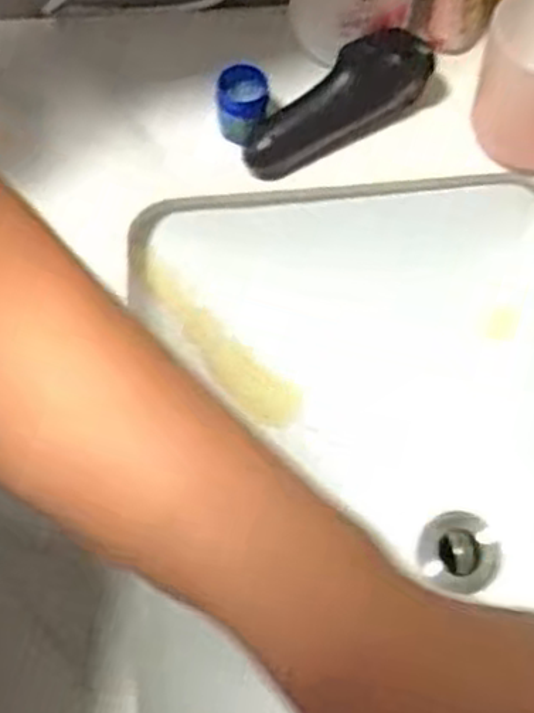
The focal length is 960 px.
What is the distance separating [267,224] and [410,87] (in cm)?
13.8

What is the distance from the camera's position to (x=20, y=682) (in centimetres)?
53.6

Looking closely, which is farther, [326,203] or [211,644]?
[326,203]

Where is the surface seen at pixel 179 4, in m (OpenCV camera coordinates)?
(-0.067, -0.270, 0.719)

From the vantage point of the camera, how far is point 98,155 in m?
0.686

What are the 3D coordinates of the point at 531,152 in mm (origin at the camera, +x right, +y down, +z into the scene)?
(182, -141, 637)

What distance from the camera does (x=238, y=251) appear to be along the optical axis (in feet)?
2.180

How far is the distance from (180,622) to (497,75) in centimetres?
37.7

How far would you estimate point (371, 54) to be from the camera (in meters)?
0.644

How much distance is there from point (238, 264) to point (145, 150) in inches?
4.22

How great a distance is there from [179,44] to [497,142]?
0.853 ft

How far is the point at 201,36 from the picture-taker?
72.4cm

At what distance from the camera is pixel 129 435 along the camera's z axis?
308mm

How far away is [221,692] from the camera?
549 mm

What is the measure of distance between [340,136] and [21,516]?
32.0cm

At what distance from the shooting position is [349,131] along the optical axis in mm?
651

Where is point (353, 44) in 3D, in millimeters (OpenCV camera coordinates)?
(61, -221, 657)

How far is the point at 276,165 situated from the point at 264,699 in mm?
333

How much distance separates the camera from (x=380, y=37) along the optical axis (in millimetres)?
652

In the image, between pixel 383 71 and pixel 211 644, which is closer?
pixel 211 644
